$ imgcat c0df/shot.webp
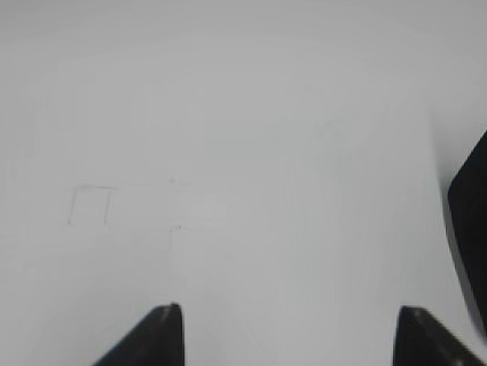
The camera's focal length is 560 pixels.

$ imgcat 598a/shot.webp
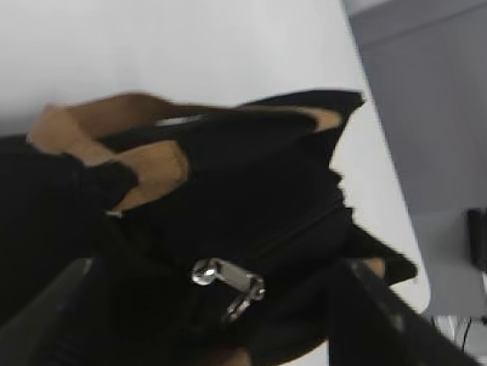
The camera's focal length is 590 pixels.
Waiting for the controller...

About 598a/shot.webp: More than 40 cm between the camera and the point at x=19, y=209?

No.

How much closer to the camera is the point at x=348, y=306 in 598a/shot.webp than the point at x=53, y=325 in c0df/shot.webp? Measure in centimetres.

18.5 cm.

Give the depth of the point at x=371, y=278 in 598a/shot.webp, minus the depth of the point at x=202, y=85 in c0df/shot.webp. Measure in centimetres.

-31.3 cm.

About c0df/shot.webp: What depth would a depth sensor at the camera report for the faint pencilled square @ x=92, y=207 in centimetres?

34.2 cm.

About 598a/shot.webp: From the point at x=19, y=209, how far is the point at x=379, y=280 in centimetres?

13.8 cm.

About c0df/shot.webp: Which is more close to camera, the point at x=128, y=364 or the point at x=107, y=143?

The point at x=128, y=364.

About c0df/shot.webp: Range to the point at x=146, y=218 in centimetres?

33.9 cm.

